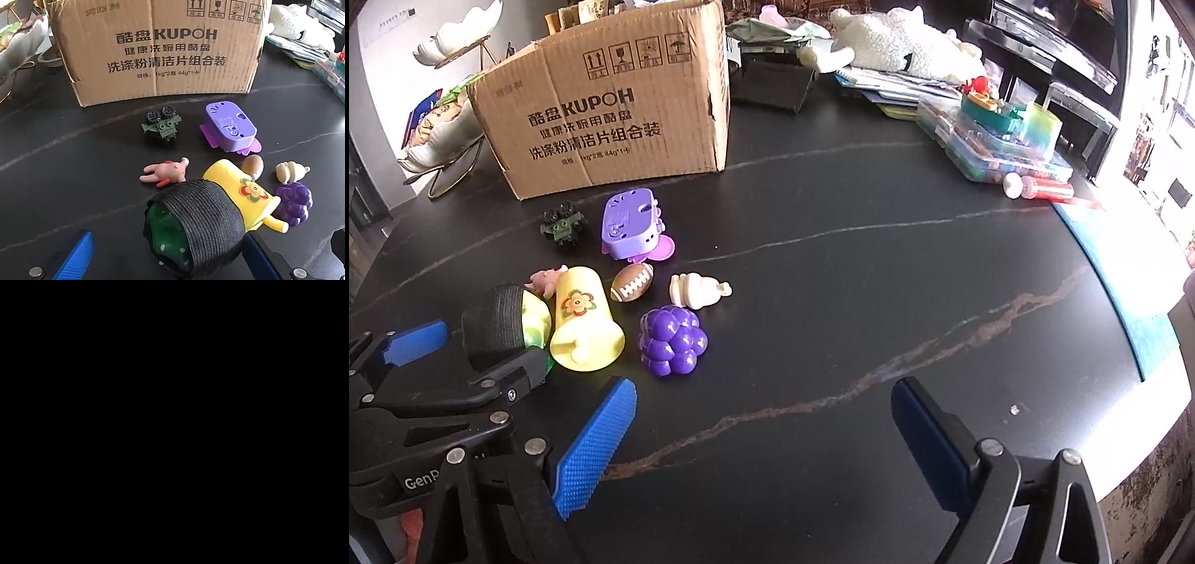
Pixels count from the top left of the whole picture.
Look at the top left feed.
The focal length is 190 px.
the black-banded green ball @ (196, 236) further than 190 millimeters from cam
No

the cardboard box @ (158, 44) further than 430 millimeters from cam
No

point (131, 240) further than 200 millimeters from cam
No

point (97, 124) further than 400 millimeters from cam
No

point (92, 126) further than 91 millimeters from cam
Yes

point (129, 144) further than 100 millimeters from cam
Yes

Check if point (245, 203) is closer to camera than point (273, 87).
Yes

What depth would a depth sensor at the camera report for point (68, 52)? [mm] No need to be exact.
178 millimeters

